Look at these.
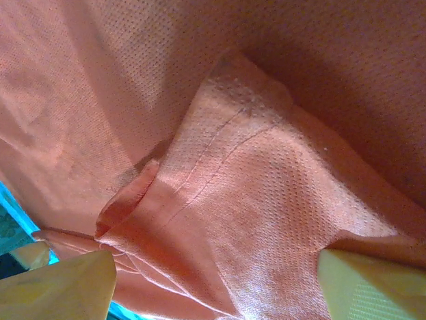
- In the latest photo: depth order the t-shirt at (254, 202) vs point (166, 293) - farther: point (166, 293)
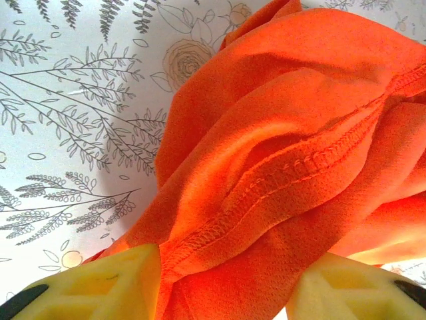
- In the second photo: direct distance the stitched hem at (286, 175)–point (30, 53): 149 mm
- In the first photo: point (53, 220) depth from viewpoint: 351 mm
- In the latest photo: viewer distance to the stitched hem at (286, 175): 89 mm
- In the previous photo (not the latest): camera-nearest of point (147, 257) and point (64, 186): point (147, 257)
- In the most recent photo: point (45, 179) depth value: 143 mm
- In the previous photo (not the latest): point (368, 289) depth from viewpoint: 66 mm
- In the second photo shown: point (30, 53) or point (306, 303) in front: point (306, 303)
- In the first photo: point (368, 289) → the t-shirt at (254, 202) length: 40 mm
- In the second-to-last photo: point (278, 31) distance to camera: 63 mm
